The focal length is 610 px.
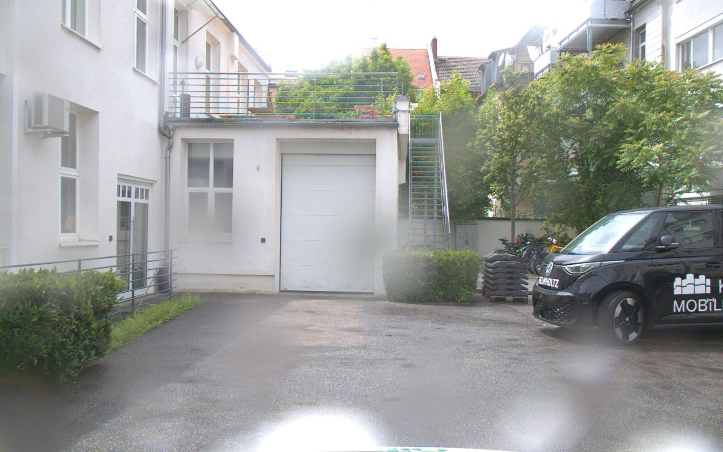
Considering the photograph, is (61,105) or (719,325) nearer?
(719,325)

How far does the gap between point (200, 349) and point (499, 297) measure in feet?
26.0

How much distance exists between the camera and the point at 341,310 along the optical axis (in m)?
11.0

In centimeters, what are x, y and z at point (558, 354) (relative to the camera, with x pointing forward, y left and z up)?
(744, -233, -154)

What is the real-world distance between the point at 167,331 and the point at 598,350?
5892mm

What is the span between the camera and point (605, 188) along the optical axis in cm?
2135

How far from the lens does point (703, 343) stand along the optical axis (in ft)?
27.8

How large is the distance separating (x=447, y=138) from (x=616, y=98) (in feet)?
22.2

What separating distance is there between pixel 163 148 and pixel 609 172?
15863 mm

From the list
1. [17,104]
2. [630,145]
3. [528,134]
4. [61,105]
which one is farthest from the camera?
[528,134]

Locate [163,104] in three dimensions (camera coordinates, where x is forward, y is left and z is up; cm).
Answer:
(1472, 494, 272)

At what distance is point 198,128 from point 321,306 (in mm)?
5947

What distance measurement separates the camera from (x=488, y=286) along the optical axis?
1369cm

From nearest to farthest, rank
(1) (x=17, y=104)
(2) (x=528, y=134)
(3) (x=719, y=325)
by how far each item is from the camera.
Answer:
(3) (x=719, y=325)
(1) (x=17, y=104)
(2) (x=528, y=134)

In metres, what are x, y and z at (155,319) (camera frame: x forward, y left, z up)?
(9.06, 3.16, -1.39)

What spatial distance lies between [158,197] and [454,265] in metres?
7.30

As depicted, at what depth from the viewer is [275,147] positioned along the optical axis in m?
14.9

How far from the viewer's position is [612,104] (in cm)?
2051

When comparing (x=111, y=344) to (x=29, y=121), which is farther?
(x=29, y=121)

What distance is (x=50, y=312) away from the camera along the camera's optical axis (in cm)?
502

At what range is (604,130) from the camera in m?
20.1

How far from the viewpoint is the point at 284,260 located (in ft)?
50.9
